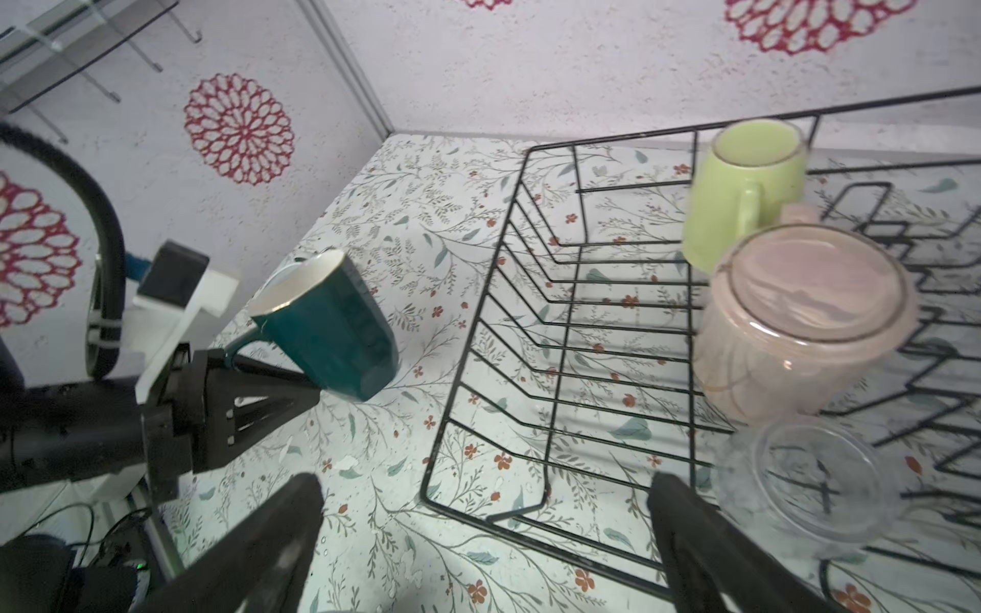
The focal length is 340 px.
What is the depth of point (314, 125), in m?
0.713
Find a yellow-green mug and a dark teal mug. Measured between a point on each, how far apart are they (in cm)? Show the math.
Yellow-green mug: at (751, 173), depth ≈ 24.5 cm
Dark teal mug: at (314, 311), depth ≈ 25.3 cm
Difference across the image ≈ 33.0 cm
Depth difference = 25.3 − 24.5 = 0.8 cm
Total distance = √(difference across the image² + depth difference²) = √(33.0² + 0.8²) = 33.0 cm
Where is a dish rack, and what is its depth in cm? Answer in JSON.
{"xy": [574, 392], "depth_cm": 34.0}
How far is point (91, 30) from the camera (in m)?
0.447
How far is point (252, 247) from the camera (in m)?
0.676
